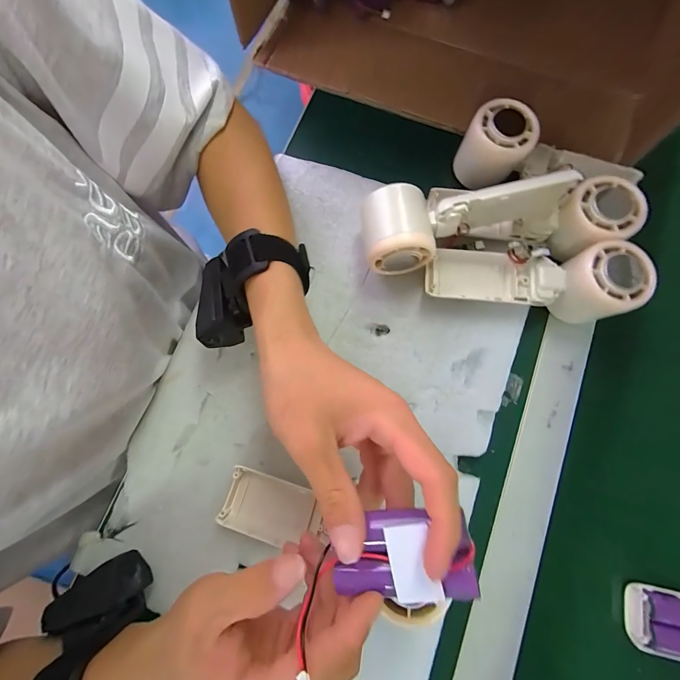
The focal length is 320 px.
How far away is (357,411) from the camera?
15.7 cm

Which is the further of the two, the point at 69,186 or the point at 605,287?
the point at 605,287

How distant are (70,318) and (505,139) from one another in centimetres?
33.9

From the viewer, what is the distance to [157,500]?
257mm

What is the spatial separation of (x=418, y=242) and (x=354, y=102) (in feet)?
0.71

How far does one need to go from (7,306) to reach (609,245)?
1.266 feet

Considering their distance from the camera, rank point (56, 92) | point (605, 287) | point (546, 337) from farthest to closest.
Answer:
point (546, 337) > point (605, 287) > point (56, 92)

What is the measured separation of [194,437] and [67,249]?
16.5 cm

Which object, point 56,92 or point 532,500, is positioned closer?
point 56,92

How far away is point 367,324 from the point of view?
0.945 feet

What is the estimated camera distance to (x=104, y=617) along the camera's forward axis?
20.7 centimetres

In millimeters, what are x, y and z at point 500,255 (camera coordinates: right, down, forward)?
(139, -73, 275)

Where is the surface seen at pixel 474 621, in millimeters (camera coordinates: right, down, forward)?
(112, 233, 263)

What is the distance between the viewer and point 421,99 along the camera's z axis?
12.89 inches

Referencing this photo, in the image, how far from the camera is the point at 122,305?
200 millimetres

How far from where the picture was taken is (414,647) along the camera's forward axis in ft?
1.19

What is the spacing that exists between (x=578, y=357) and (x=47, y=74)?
1.333ft

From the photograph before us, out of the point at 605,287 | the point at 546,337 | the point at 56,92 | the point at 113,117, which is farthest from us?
the point at 546,337

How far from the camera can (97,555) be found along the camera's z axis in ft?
0.84

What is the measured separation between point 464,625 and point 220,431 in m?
0.26

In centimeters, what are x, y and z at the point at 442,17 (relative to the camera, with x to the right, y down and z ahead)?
(11.3, -35.4, 35.0)

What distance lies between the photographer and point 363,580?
152 millimetres
